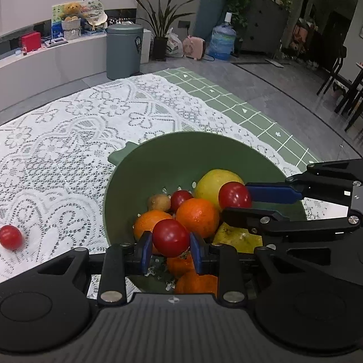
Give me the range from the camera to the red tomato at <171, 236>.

14.6 centimetres

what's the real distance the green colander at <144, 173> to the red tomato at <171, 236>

9.8 centimetres

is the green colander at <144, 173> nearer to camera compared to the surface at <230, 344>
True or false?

false

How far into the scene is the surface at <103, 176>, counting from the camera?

27.4 centimetres

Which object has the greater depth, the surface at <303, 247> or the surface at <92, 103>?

the surface at <92, 103>

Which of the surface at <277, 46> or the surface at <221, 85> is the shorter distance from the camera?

the surface at <221, 85>

